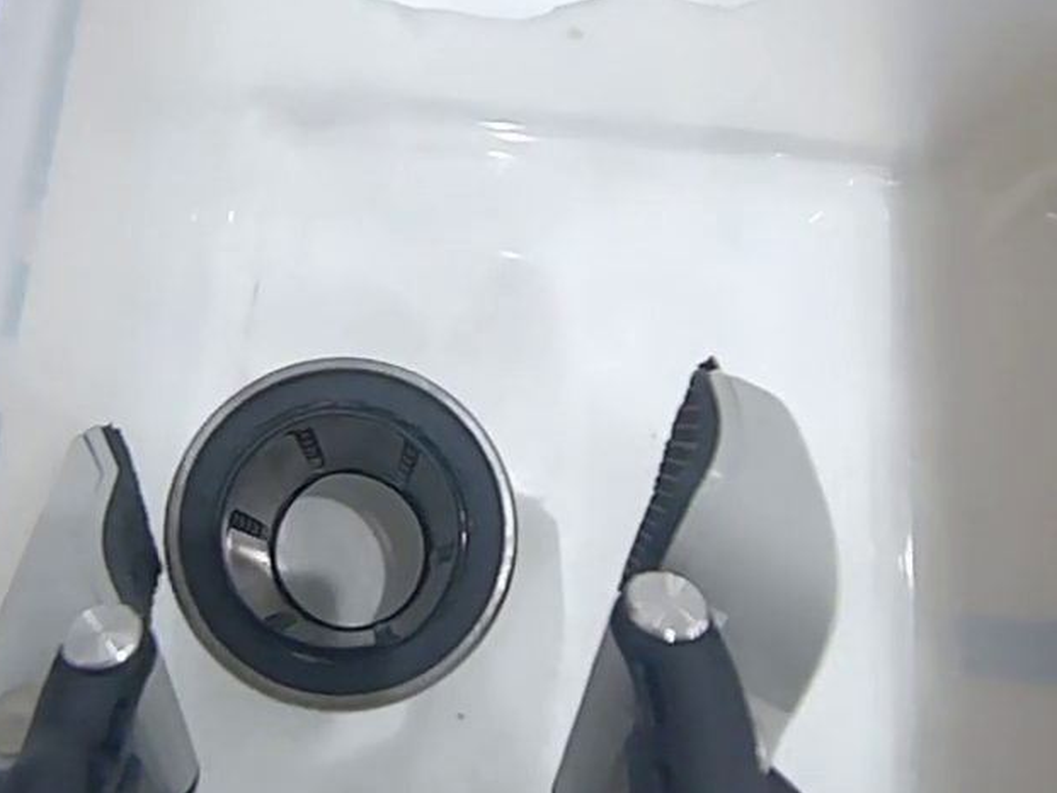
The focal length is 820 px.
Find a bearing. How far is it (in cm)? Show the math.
Location: (467, 531)
Edges: (338, 359), (338, 710)
Size in the image = 710 - 359 = 351 px
True size: about 5.1 cm
Depth = focal length * true size / size in the image = 820 * 5.1 / 351 = 11.9 cm
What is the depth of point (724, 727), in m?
0.08
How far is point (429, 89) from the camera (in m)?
0.20
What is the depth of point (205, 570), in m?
0.12
